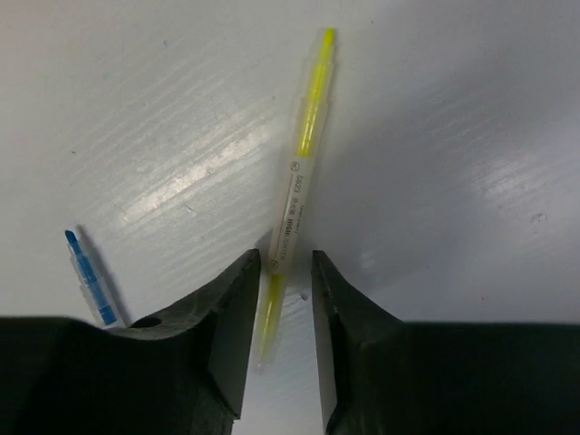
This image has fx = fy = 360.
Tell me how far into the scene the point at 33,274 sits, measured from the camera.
6.2 inches
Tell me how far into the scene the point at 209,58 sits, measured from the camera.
5.1 inches
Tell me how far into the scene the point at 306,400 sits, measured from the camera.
6.6 inches
